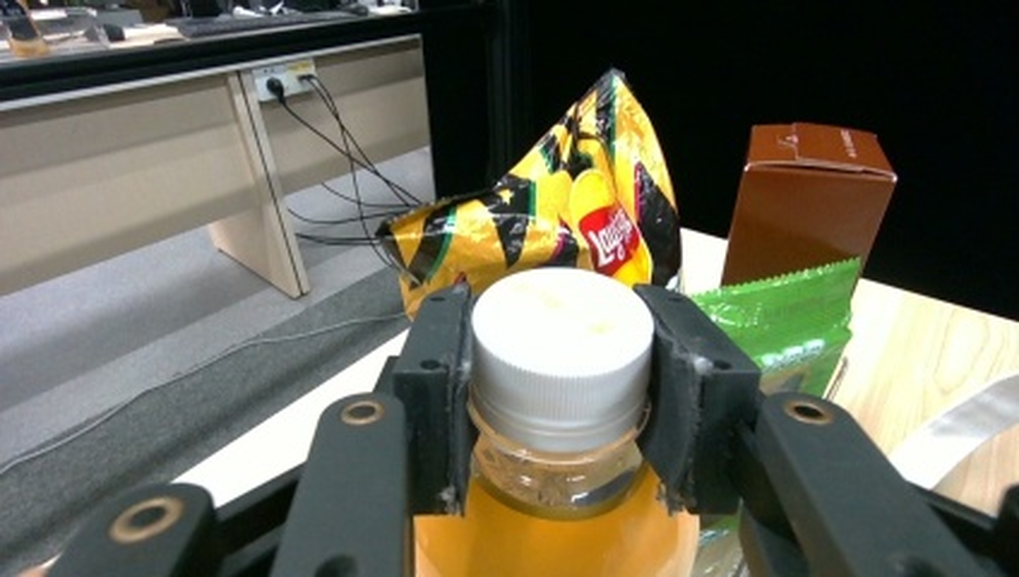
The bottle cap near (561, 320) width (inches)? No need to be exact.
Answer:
1in
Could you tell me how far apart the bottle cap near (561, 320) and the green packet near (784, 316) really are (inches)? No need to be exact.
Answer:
My estimate is 5in.
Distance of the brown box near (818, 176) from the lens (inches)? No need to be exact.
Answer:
I'd estimate 7in.
